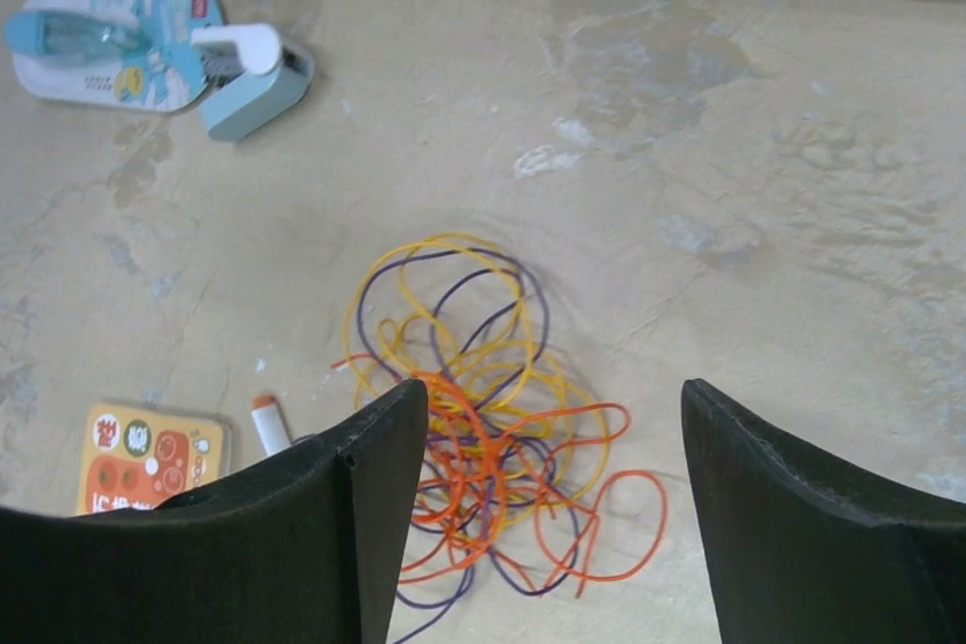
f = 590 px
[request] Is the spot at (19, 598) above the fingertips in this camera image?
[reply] no
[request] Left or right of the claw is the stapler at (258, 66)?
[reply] left
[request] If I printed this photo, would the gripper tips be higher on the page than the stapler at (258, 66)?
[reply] no
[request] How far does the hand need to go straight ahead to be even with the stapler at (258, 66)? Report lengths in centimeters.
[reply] 20.9
